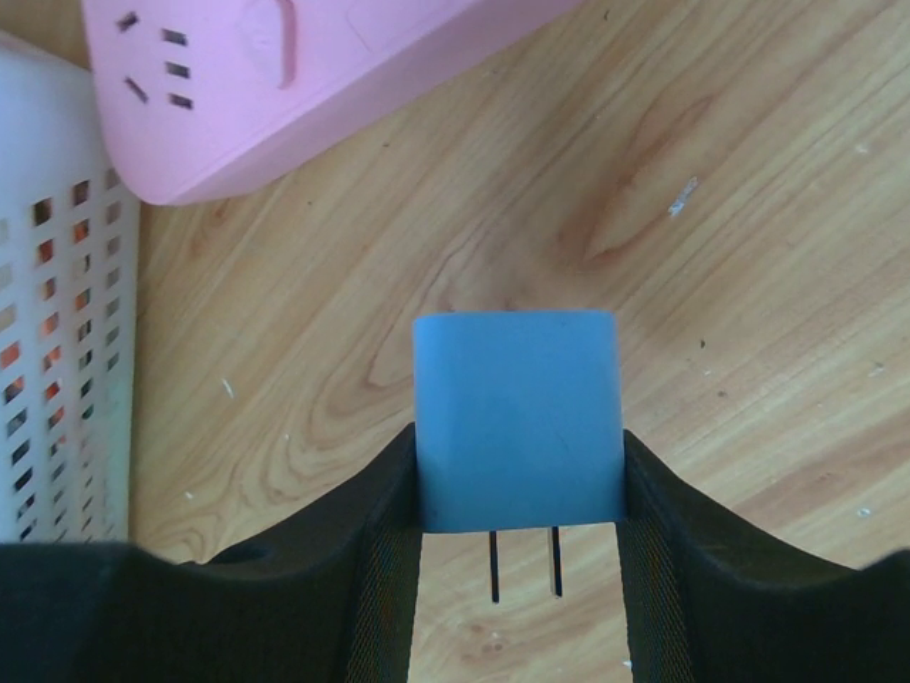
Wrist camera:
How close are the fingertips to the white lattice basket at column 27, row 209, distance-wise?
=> 12.0 cm
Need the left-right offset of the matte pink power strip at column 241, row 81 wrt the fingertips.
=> 5.7 cm left
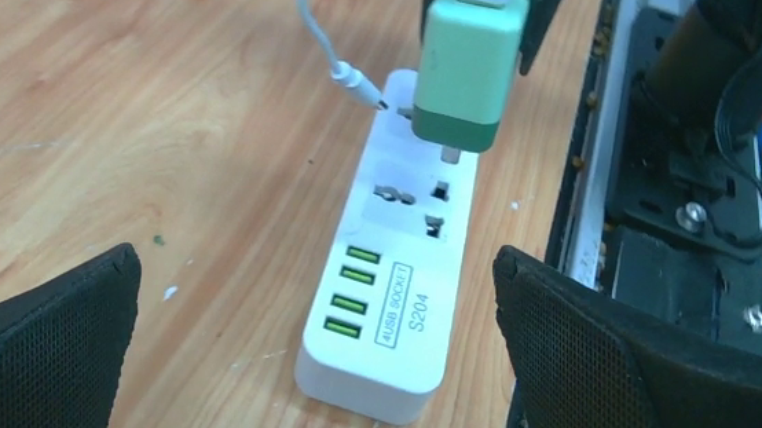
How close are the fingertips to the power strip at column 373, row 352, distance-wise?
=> 6.4 cm
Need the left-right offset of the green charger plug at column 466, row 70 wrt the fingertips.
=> 4.2 cm right
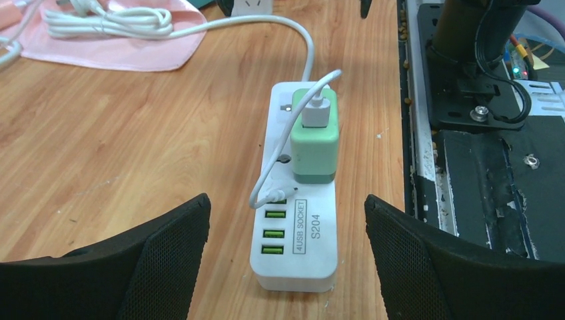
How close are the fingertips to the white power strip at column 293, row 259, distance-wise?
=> 3.5 cm
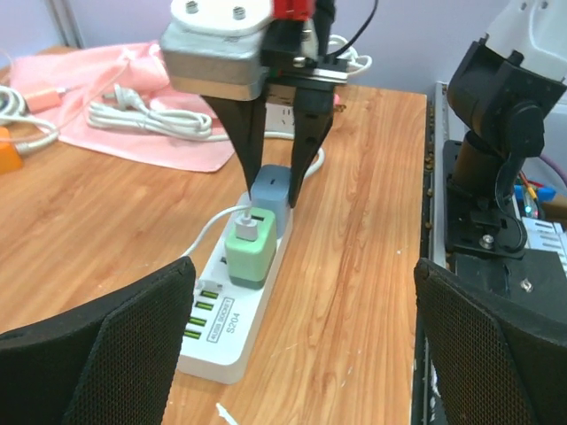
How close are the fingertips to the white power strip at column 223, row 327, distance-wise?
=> 13.3 cm
